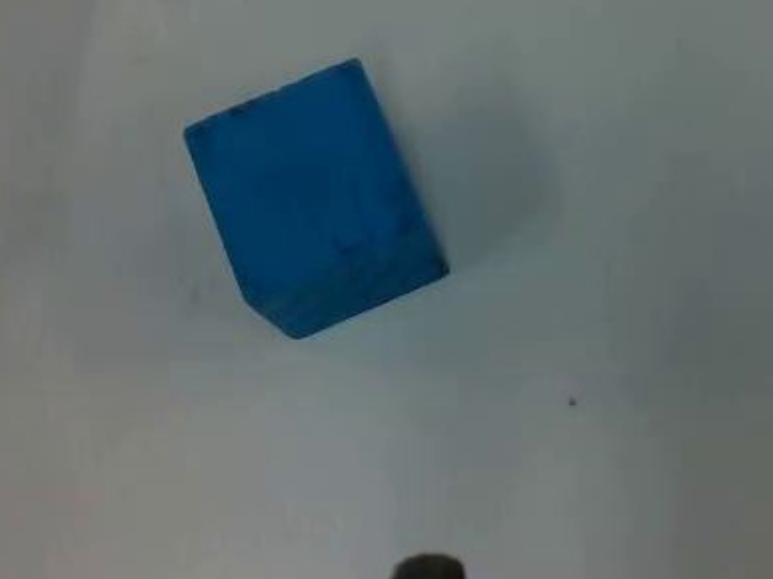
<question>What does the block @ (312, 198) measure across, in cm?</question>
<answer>Approx. 4.9 centimeters.</answer>
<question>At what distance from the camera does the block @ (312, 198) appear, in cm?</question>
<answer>Approx. 30.3 centimeters.</answer>
